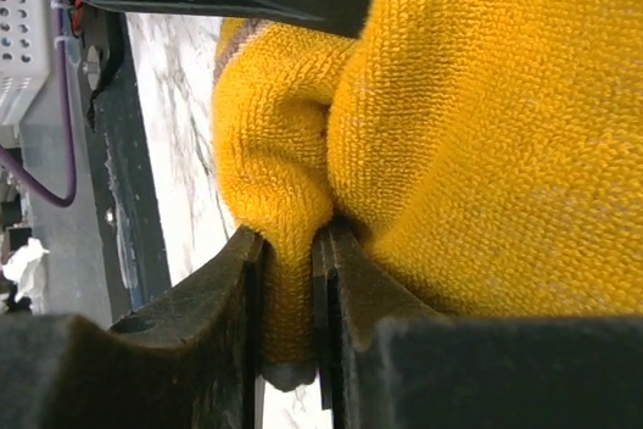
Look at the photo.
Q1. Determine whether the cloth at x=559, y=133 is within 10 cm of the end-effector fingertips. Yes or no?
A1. yes

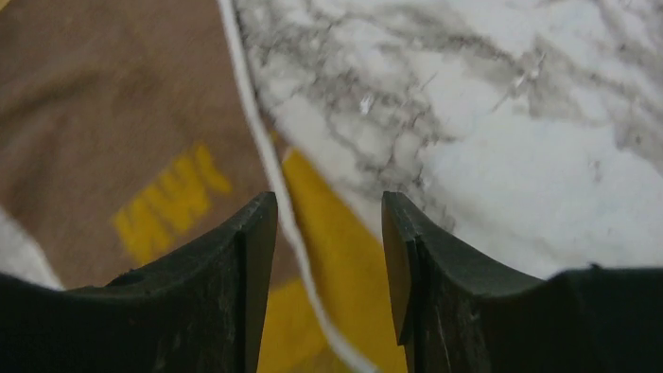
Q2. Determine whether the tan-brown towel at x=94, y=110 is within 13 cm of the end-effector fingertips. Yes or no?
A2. no

